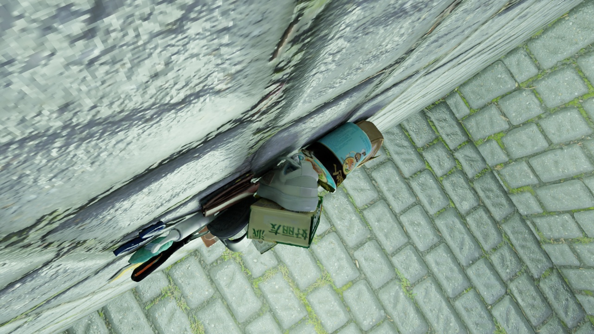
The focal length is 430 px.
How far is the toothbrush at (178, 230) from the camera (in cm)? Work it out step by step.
Edge pixels: (150, 251), (212, 214)
Actual span across the view ≈ 12.5 cm
Span in pixels = √((212 − 150)² + (251 − 214)²) = 72 px
Distance = focal length × actual span / span in pixels = 430 × 12.5 / 72 = 74.7 cm
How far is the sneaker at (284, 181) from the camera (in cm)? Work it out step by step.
Edge pixels: (256, 191), (318, 191)
Actual span across the view ≈ 11.6 cm
Span in pixels = 318 − 256 = 62 px
Distance = focal length × actual span / span in pixels = 430 × 11.6 / 62 = 80.5 cm
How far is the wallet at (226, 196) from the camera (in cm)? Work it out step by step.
Edge pixels: (201, 211), (257, 179)
Actual span across the view ≈ 11.1 cm
Span in pixels = √((257 − 201)² + (211 − 179)²) = 64 px
Distance = focal length × actual span / span in pixels = 430 × 11.1 / 64 = 74.6 cm
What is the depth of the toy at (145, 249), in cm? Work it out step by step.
Edge pixels: (131, 263), (172, 240)
Actual span across the view ≈ 9.1 cm
Span in pixels = √((172 − 131)² + (263 − 240)²) = 47 px
Distance = focal length × actual span / span in pixels = 430 × 9.1 / 47 = 83.3 cm
